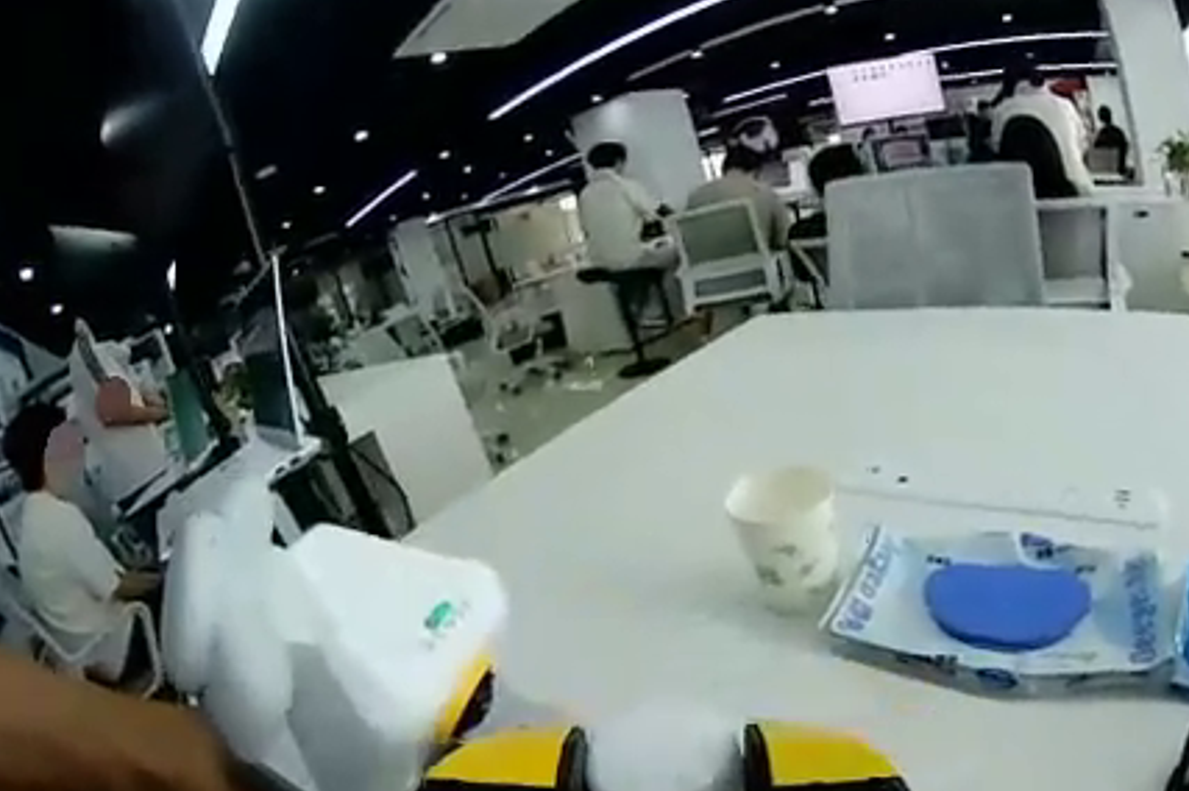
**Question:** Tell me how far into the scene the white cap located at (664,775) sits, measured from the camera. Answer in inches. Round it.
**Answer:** 4 inches.

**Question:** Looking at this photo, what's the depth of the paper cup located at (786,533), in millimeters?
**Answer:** 373 millimeters.

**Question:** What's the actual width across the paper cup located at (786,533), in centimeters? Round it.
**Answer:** 7 centimeters.

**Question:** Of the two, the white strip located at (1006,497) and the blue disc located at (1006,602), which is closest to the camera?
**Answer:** The blue disc.

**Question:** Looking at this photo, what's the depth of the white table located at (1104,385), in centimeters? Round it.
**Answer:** 54 centimeters.

